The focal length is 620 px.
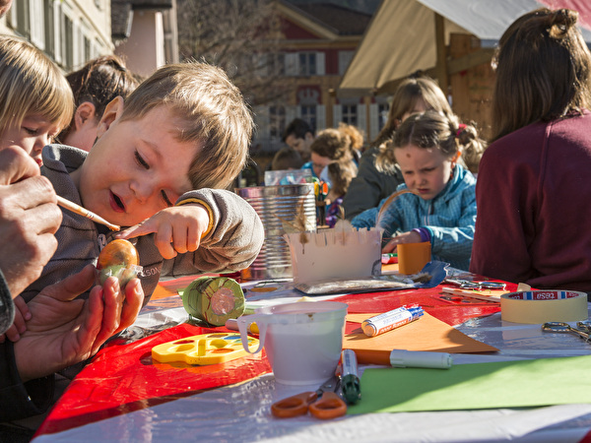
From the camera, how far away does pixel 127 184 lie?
62.4 inches

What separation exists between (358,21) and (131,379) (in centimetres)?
4167

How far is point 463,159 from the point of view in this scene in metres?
4.02

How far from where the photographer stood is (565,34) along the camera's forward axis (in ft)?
7.67

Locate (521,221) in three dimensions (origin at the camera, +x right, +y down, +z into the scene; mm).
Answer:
(822, 2, 2248)

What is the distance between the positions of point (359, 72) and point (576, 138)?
769 centimetres

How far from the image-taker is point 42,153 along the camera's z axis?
165 cm

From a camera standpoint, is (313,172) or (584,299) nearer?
(584,299)

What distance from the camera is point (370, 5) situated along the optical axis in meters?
44.2

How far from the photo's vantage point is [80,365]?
133 cm

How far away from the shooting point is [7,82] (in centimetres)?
202

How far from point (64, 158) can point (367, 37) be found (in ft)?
26.8

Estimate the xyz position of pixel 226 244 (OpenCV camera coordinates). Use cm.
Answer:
(-19, 6, 173)

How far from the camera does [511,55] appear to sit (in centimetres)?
242

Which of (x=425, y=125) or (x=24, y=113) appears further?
(x=425, y=125)

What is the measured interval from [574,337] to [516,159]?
1.11 meters

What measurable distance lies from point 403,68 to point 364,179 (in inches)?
196

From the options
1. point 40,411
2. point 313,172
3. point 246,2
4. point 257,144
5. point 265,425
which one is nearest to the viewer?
point 265,425

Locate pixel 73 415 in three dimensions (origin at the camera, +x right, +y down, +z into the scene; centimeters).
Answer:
(-31, 27, 86)

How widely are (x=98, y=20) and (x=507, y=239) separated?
10.2 m

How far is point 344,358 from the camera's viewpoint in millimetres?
1008

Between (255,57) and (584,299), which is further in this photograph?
(255,57)

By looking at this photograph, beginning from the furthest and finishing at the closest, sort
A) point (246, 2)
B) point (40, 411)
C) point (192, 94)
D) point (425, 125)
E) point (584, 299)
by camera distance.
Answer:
1. point (246, 2)
2. point (425, 125)
3. point (192, 94)
4. point (584, 299)
5. point (40, 411)
